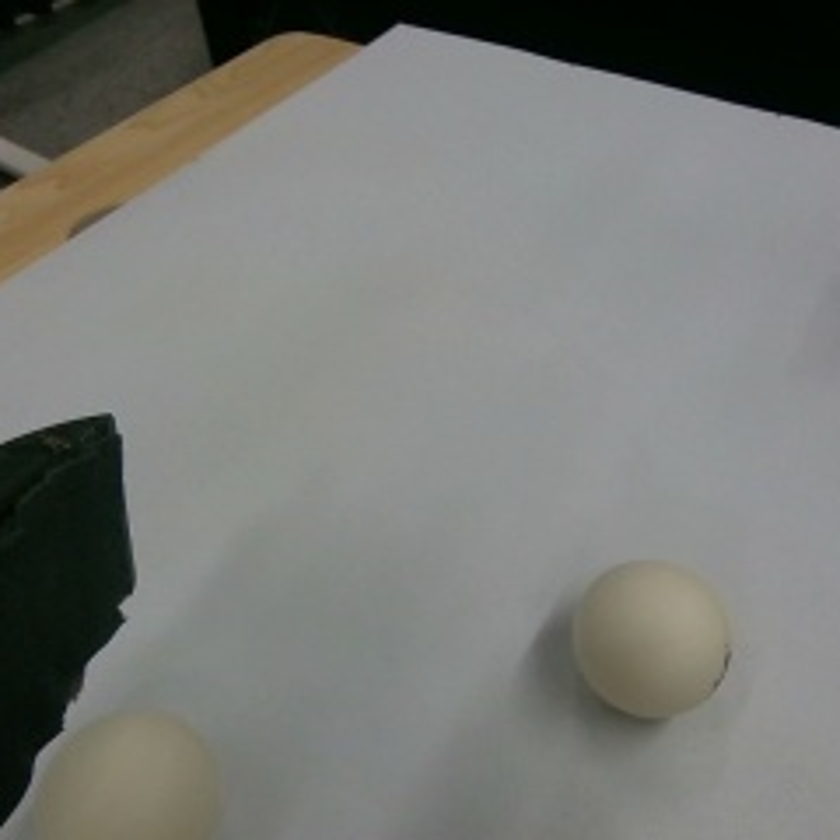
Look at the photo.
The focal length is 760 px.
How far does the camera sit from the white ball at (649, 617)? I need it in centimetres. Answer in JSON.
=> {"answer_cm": 18.3}
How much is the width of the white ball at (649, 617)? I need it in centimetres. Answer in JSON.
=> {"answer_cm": 3.6}
